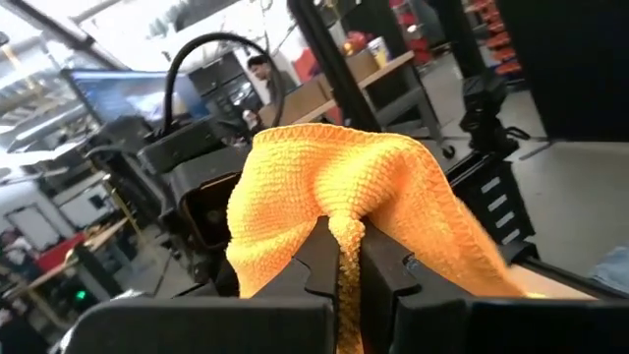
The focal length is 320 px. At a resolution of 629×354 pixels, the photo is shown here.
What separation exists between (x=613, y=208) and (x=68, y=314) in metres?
5.24

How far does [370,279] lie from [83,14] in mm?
5003

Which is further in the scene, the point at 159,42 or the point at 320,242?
the point at 159,42

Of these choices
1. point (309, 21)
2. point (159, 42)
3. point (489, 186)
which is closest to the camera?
point (309, 21)

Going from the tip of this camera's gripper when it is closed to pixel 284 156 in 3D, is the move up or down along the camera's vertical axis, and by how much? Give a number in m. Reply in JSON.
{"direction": "up", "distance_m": 0.027}

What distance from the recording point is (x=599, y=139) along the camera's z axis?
194.4 cm

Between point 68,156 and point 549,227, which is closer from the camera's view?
point 549,227

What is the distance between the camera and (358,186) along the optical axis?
10.0 centimetres

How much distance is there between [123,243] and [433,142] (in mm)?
4092

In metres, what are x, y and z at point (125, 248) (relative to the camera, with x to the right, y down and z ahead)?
(-2.565, 0.911, 4.224)

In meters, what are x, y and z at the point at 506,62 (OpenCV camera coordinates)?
(1.762, -1.094, 2.932)

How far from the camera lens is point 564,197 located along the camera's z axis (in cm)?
171.0

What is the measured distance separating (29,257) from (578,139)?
17.972 feet

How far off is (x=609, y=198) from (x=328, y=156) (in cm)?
202.8

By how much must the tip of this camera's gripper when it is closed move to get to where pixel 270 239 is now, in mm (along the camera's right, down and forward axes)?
(-27, 2, 5)

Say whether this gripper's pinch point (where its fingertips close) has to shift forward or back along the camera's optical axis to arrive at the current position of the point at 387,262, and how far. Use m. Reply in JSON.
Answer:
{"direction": "back", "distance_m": 0.038}

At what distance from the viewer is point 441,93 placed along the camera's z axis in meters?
3.60

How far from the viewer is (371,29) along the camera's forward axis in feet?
10.51

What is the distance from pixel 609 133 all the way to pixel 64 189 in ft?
19.47

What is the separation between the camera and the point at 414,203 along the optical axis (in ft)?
0.35

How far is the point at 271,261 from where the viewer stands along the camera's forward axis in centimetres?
11.1

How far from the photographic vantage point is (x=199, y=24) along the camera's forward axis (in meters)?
4.41

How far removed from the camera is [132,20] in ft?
13.67

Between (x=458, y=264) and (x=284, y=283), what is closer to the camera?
(x=284, y=283)

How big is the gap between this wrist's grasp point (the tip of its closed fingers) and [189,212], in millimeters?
143

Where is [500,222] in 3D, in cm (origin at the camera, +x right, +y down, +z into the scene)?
(38.4, 8.9, 66.1)

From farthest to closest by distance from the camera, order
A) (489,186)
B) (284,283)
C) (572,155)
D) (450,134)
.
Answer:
(450,134), (572,155), (489,186), (284,283)
